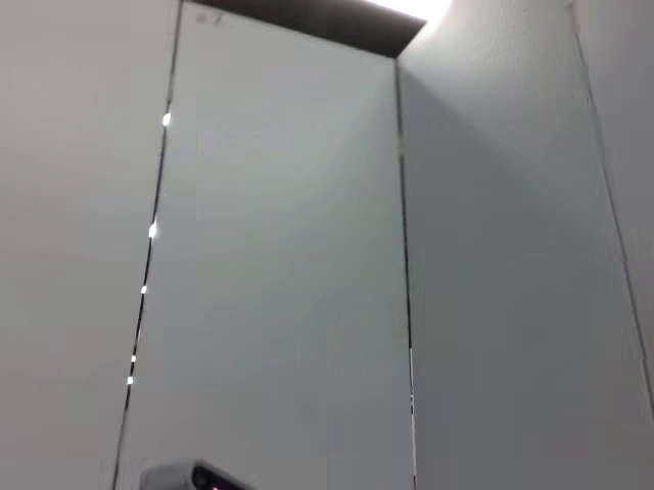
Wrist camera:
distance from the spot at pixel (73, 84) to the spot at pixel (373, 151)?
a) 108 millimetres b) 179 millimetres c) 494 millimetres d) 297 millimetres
c
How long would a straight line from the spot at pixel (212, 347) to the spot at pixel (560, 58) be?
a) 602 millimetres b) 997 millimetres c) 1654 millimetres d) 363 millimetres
a
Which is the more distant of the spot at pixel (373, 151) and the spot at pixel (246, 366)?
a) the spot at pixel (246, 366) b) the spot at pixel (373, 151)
b
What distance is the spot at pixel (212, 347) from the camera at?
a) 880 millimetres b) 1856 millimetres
a
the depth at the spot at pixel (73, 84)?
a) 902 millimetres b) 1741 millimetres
a
